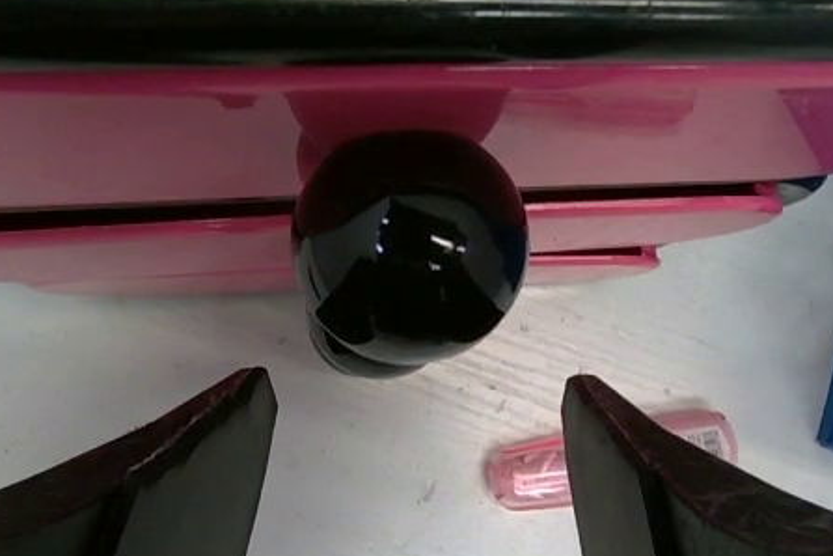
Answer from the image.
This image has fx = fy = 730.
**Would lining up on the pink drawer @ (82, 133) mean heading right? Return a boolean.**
false

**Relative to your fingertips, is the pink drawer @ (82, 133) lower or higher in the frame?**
higher

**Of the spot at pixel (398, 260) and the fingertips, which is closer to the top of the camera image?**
the spot at pixel (398, 260)

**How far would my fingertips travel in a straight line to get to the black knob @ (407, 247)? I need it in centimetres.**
about 6.9 centimetres

